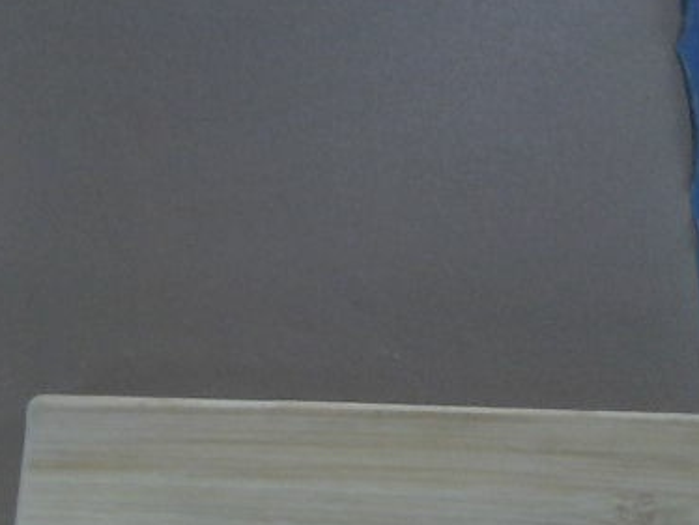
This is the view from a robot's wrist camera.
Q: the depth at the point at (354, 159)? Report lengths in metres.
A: The camera is 0.257 metres from the point at (354, 159).
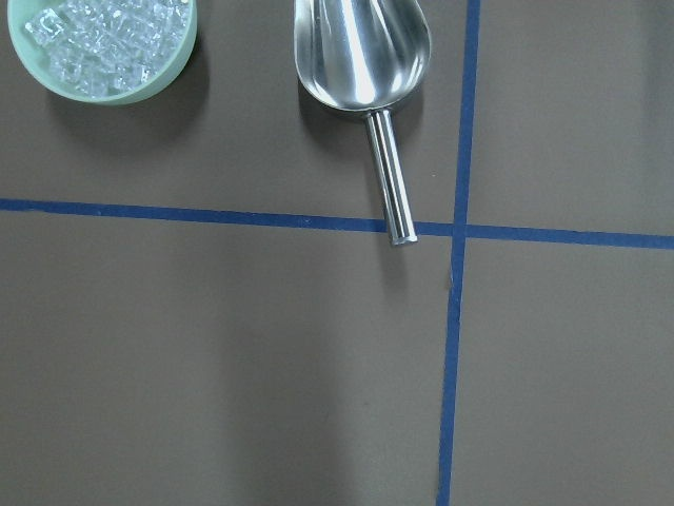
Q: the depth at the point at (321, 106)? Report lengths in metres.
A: The camera is 0.350 metres from the point at (321, 106).
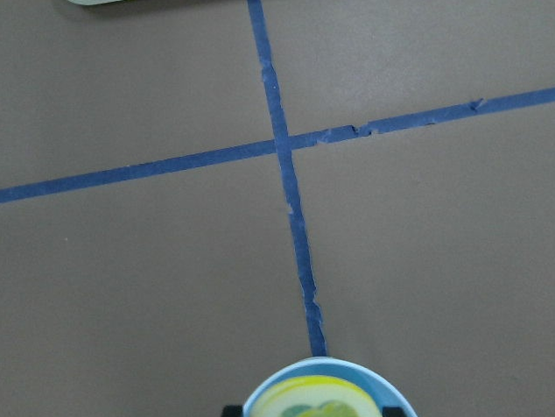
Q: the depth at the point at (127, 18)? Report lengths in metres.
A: The camera is 0.298 metres from the point at (127, 18).
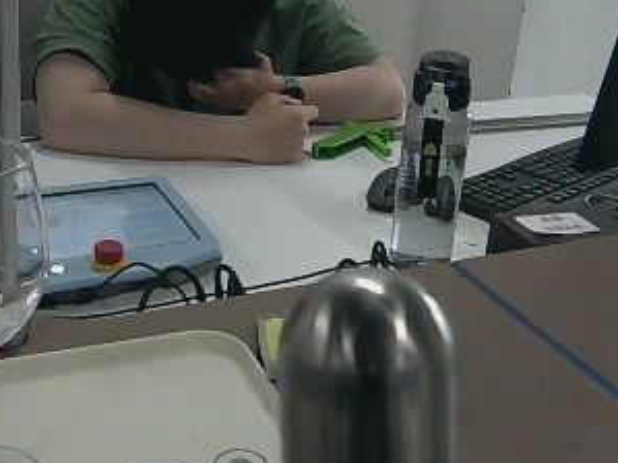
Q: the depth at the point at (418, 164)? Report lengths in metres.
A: The camera is 1.000 metres from the point at (418, 164).
